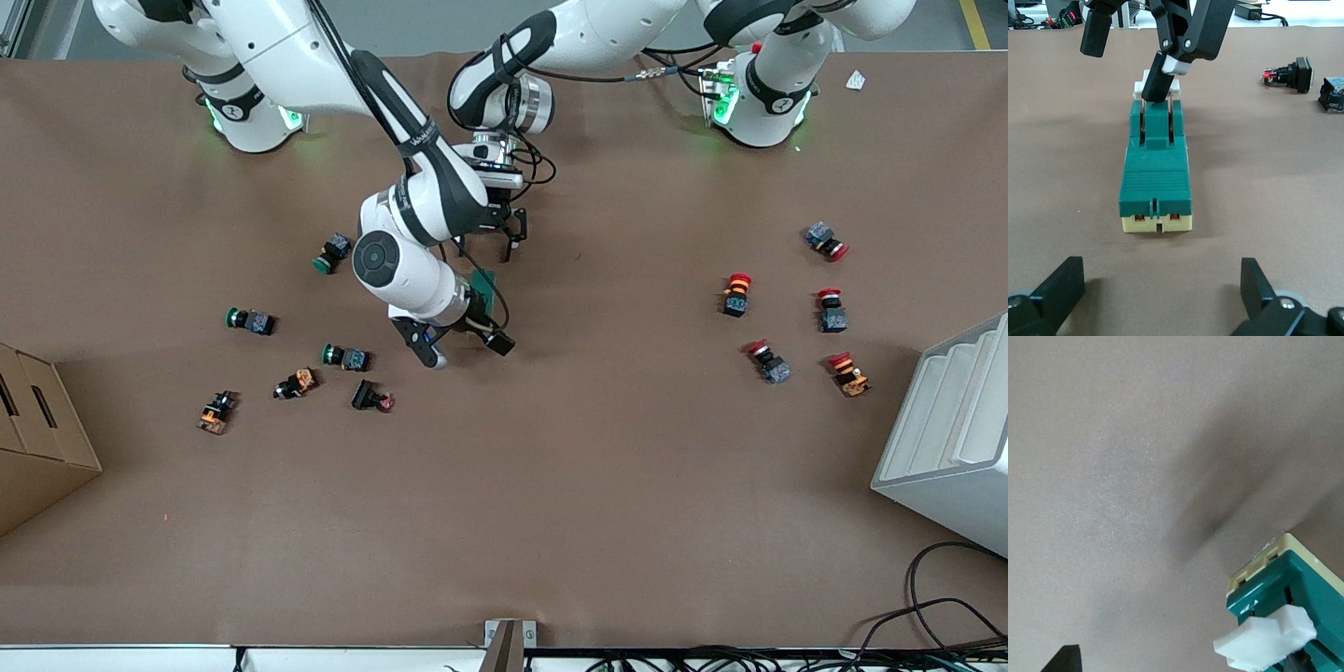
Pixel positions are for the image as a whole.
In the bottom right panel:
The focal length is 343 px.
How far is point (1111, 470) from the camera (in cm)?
17.1
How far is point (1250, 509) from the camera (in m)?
0.17
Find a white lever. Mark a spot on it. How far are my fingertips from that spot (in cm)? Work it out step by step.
Where the fingertips would meet: pixel (1182, 649), depth ≈ 16.4 cm
White lever: pixel (1265, 638), depth ≈ 13.3 cm
Ahead = object depth - fingertip depth = 13.3 - 16.4 = -3.1 cm
Right of the fingertips ≈ 3.5 cm
Down from the fingertips ≈ -1.5 cm
Distance = √(ahead² + right² + down²) = √((-3.1)² + 3.5² + (-1.5)²) = 4.9 cm
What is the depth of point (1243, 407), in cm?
14.6
